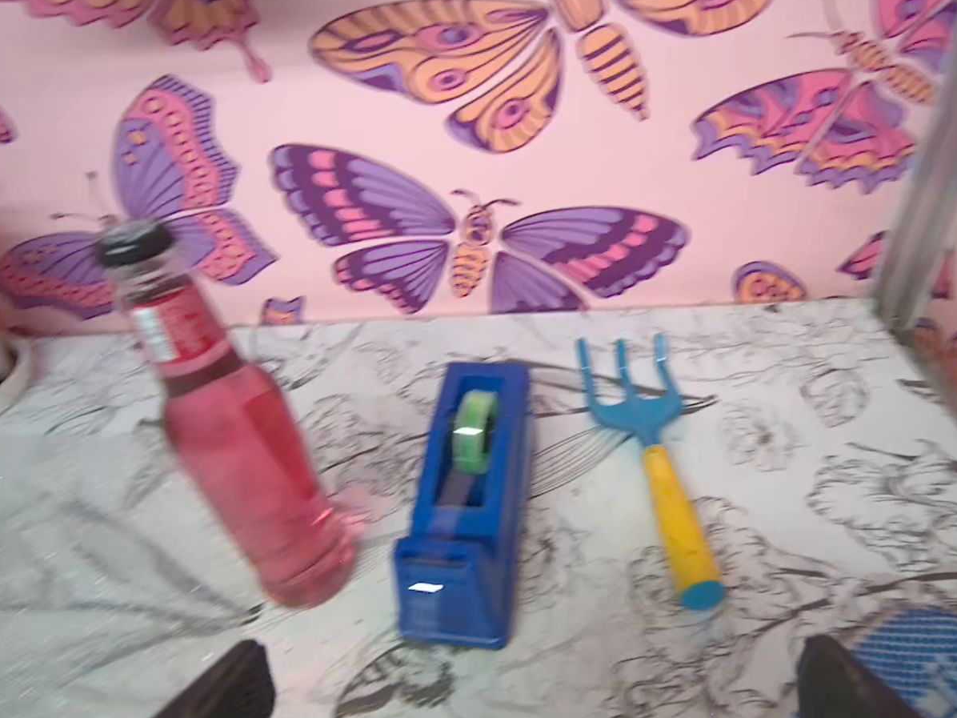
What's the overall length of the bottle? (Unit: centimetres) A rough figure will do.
21 centimeters
